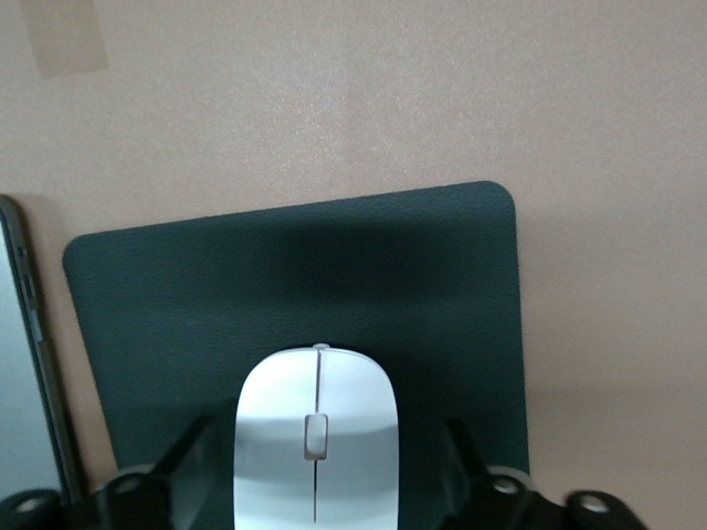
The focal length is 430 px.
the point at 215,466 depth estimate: 15.3 cm.
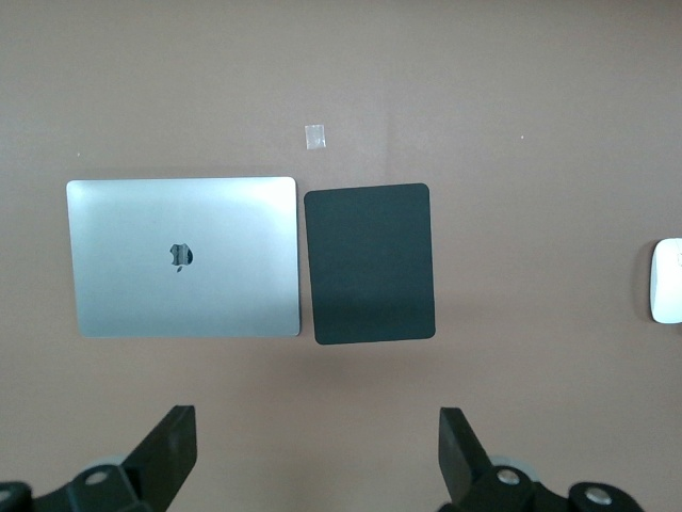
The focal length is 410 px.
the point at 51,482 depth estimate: 59.8 cm.
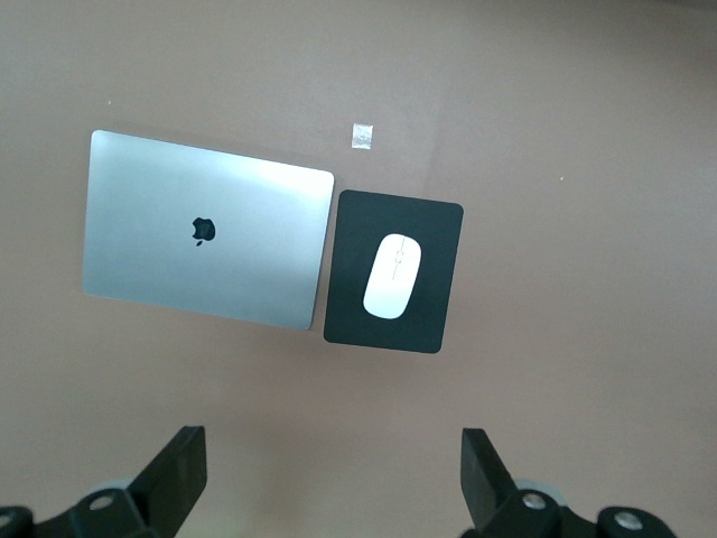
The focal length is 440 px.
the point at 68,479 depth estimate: 62.6 cm.
